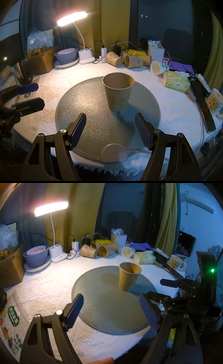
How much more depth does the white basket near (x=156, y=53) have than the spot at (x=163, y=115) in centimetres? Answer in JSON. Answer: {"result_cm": 22.5}
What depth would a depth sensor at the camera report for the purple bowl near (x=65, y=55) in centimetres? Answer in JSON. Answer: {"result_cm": 41.9}
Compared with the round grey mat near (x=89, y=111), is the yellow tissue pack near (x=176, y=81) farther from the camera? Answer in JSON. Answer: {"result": true}
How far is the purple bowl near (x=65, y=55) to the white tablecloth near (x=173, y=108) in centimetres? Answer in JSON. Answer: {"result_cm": 56.7}
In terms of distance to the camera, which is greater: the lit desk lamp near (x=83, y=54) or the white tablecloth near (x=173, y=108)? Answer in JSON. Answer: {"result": "lit desk lamp"}
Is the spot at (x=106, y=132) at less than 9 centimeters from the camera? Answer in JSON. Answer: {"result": false}
